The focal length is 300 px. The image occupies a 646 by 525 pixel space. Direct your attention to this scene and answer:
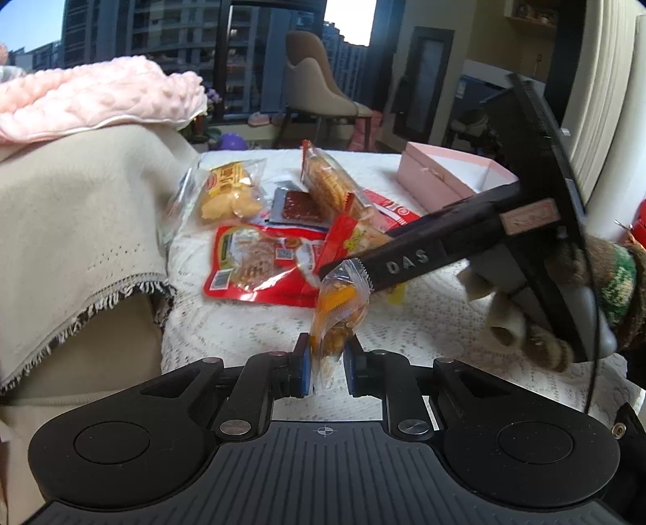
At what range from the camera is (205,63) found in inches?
69.64

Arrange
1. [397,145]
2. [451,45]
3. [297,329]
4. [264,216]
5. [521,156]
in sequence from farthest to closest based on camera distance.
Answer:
[397,145] → [451,45] → [264,216] → [297,329] → [521,156]

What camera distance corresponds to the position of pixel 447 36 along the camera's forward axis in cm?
158.8

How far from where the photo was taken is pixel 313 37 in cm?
134.2

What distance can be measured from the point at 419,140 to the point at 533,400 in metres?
2.429

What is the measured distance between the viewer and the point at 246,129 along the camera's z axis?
1955mm

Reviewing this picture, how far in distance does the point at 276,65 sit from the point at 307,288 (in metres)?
2.354

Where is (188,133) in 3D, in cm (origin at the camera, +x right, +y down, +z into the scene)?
(-82.7, -81.2, 156.8)

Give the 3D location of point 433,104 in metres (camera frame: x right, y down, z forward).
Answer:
(0.811, -1.221, 1.928)

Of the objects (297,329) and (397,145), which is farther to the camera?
(397,145)

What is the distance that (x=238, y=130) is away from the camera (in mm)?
1935

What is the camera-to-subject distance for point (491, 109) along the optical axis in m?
0.113

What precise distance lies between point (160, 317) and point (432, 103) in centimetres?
234.7

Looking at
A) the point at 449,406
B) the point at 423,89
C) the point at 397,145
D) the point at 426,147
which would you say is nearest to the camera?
the point at 449,406

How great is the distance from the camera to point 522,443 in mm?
47

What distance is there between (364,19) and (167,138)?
2712 millimetres

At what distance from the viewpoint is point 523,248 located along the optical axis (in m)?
0.134

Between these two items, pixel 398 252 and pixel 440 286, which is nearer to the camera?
pixel 398 252

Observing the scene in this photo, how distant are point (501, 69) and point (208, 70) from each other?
80.30 inches

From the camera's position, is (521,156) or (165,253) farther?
(165,253)

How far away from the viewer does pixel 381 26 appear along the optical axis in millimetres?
2017

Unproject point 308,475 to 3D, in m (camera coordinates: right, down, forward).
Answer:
(-0.003, 0.039, 0.046)

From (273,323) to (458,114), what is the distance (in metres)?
2.085
